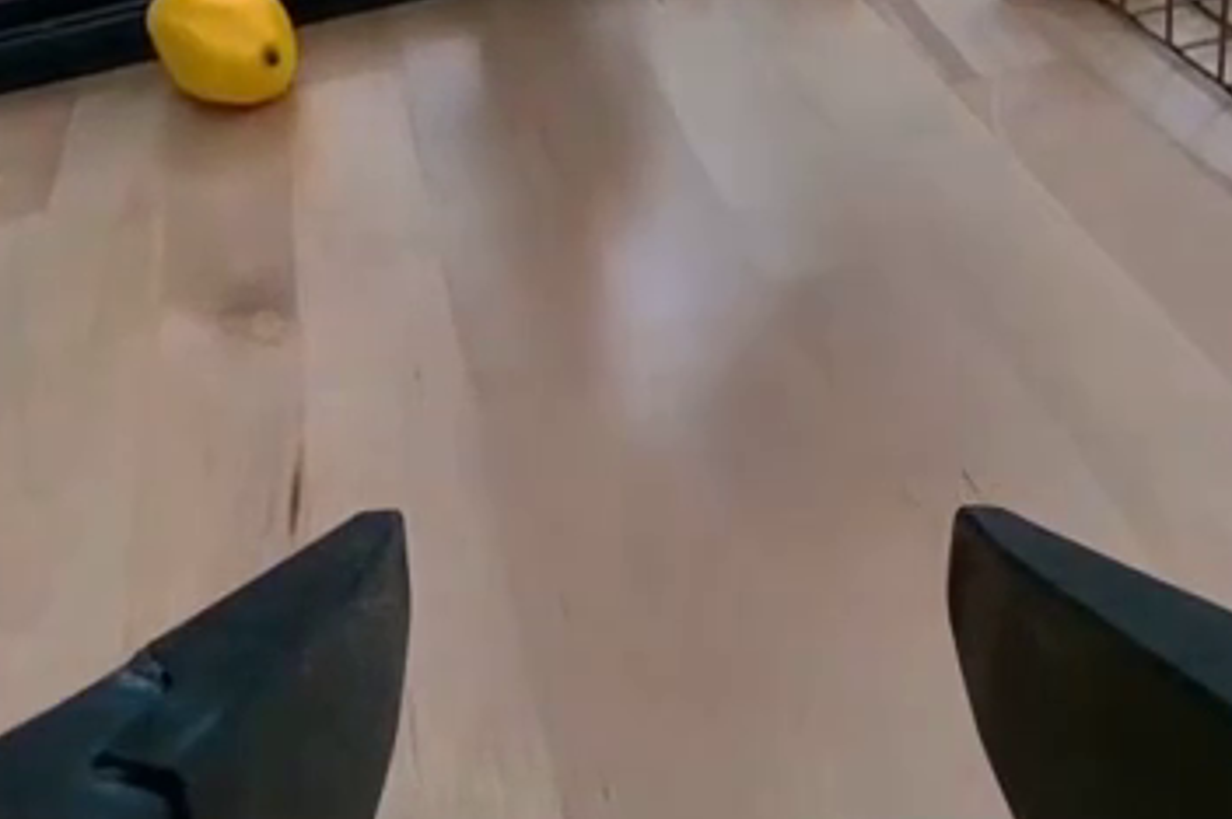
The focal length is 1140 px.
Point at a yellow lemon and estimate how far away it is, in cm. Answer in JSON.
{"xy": [218, 19], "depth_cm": 44.2}
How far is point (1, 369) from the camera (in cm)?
35.7
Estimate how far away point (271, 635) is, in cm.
7.9
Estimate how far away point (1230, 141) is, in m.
0.354
